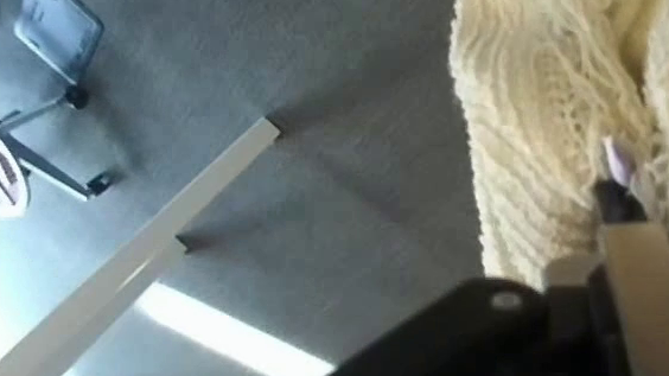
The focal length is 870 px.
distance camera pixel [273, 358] 11 feet
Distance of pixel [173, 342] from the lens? 13 feet
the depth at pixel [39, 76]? 10 feet
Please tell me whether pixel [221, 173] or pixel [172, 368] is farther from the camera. pixel [172, 368]
